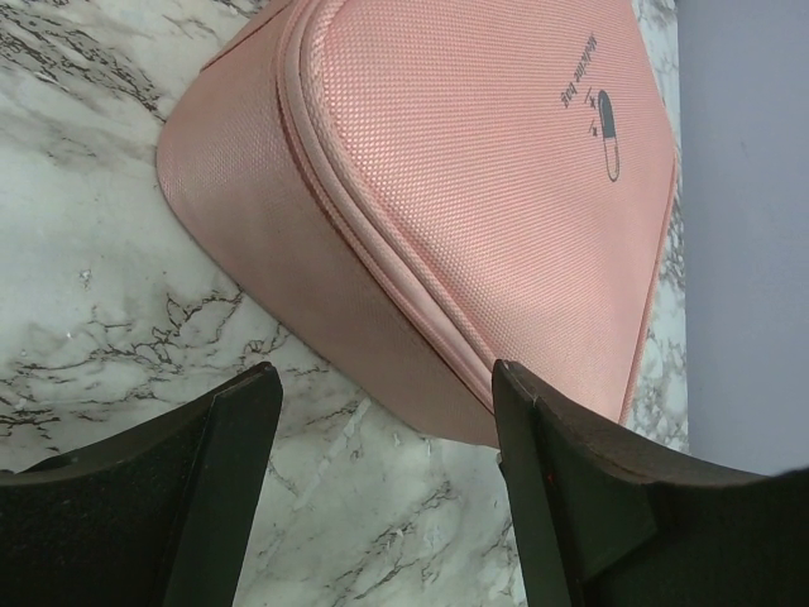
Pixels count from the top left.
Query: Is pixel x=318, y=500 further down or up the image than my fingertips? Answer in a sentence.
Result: In the image, pixel x=318, y=500 appears further down.
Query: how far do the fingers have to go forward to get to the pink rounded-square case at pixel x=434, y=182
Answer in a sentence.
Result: The pink rounded-square case at pixel x=434, y=182 lies ahead of the gripper tips, along the gripper axis, by 38 millimetres.
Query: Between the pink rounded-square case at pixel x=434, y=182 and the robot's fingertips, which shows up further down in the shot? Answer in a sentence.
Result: The robot's fingertips are further down in the shot.
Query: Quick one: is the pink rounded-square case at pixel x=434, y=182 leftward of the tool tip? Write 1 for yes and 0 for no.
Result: 0
